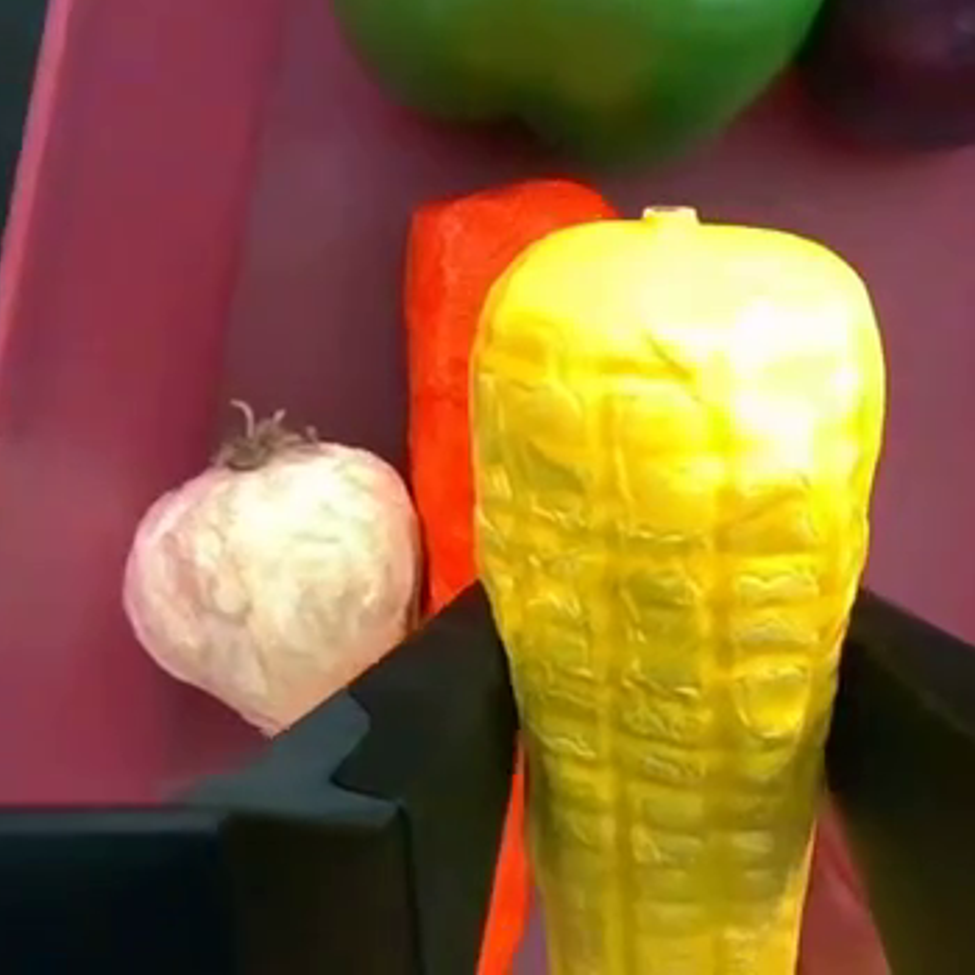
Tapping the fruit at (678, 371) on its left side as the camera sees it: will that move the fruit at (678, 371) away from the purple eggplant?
No.
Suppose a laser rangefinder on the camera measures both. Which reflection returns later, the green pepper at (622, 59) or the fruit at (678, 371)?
The green pepper.
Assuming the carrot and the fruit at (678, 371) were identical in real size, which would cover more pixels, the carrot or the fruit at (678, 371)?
The fruit.
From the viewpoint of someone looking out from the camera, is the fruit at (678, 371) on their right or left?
Right.
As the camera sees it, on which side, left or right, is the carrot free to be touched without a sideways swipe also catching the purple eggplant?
Left.
